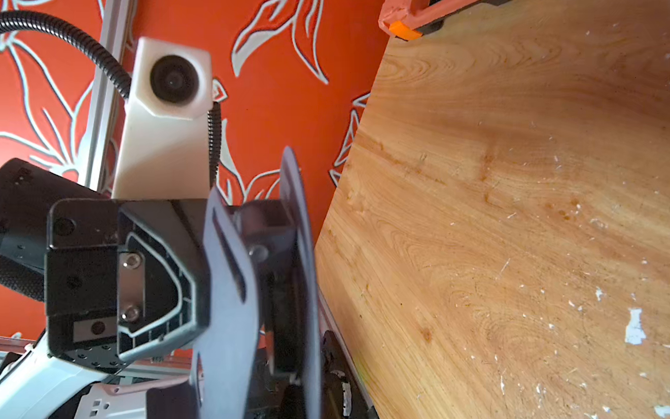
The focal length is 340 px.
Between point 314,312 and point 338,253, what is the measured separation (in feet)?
1.639

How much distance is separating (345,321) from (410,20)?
1.308 feet

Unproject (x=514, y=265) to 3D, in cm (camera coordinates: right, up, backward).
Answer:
(14.6, -4.3, -29.3)

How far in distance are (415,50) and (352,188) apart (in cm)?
22.0

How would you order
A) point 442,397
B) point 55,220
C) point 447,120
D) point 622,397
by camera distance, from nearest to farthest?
point 55,220, point 622,397, point 442,397, point 447,120

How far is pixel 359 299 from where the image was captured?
1.625ft

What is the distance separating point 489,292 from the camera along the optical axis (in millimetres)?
307

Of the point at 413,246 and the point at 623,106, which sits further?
the point at 413,246

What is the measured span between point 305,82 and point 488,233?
432 mm

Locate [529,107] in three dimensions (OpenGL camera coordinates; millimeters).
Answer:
(170, 84, -316)

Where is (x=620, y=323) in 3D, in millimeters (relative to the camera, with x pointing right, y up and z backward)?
(172, -64, -222)

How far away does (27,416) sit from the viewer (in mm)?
310

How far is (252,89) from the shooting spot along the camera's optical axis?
1.968 feet

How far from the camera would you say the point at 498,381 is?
0.281m

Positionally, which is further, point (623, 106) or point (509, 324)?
point (509, 324)

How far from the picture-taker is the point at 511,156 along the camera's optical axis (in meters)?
0.320

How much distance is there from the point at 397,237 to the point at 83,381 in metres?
0.367

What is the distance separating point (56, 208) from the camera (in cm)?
14.1

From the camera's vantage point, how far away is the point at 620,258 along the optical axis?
22.9cm

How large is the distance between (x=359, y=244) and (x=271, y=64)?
0.334m

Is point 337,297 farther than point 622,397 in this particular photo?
Yes

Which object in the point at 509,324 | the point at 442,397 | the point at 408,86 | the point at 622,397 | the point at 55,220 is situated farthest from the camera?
the point at 408,86

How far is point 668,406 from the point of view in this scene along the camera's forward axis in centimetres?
19.5
